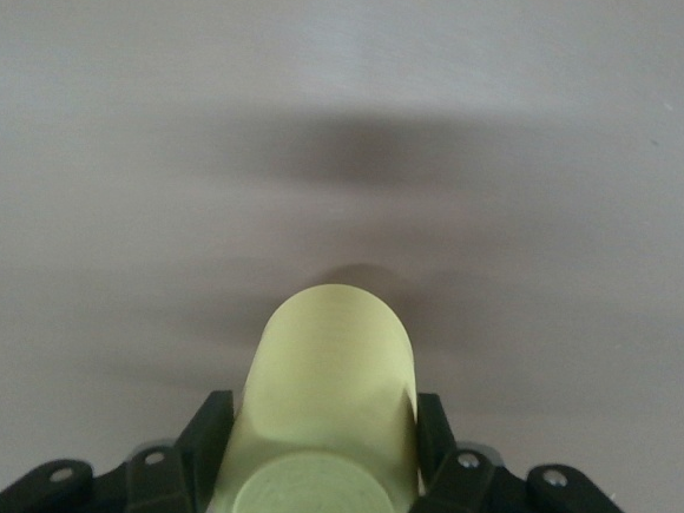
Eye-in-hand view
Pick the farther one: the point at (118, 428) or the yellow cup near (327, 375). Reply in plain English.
The point at (118, 428) is deeper.

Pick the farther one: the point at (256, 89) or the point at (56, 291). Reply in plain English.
The point at (56, 291) is deeper.

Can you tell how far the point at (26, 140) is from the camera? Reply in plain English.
9 inches or so.

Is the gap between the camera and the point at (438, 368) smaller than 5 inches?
no

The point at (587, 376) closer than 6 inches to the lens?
no

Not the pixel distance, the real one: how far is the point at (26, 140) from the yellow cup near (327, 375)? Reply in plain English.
Roughly 8 inches in a straight line.

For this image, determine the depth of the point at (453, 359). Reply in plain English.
That's 9 inches.

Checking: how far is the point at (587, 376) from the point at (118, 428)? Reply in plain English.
About 11 inches apart.

